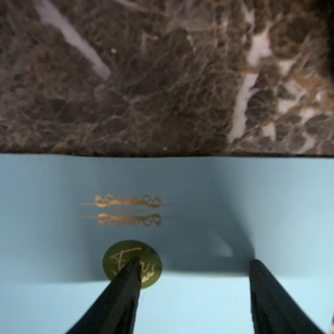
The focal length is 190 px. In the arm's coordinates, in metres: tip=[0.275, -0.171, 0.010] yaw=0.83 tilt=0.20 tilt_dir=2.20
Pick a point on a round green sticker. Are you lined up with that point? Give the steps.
Round green sticker: at (118, 260)
Spot straight below the gripper: (190, 268)
Error right in the picture: about -0.036 m
Error up in the picture: about 0.007 m
Picture right, in the arm's axes = (cos(yaw), sin(yaw)) = (cos(0.83), sin(0.83)) = (0.675, 0.738)
Picture up, in the arm's axes = (-sin(yaw), cos(yaw)) = (-0.738, 0.675)
Move = error right * picture right + error up * picture up = -0.036 * (0.675, 0.738) + 0.007 * (-0.738, 0.675) = (-0.029, -0.022) m
New position = tip + move = (0.275, -0.171) + (-0.029, -0.022) = (0.246, -0.193) m
Length of the move = sqrt((-0.029)^2 + (-0.022)^2) = 0.036 m
Lined up (within 0.02 m)? 0.036 >= 0.02, so no
